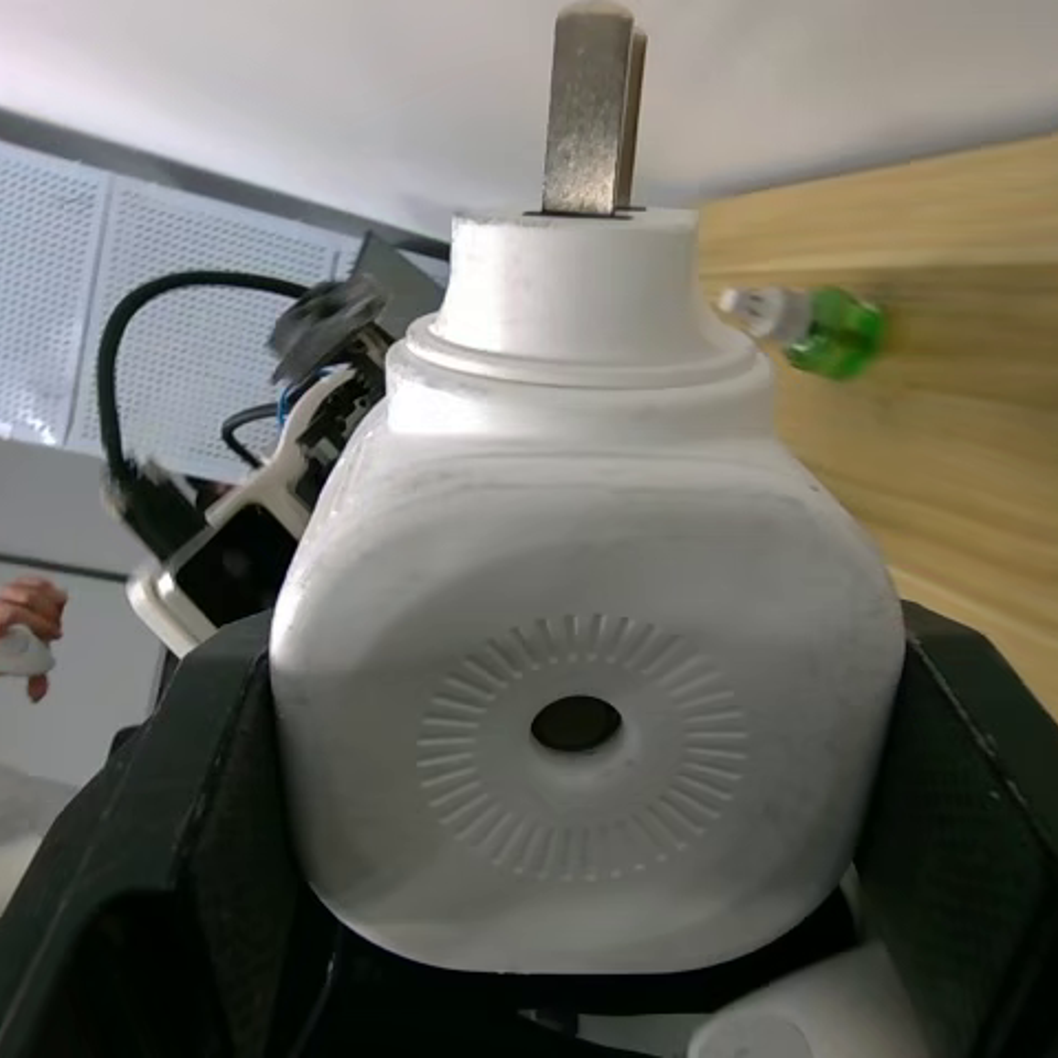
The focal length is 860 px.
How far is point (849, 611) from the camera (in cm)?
7.1
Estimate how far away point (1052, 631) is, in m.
0.317
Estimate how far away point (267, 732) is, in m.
0.078
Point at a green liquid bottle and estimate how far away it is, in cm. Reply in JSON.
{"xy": [827, 329], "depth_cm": 44.1}
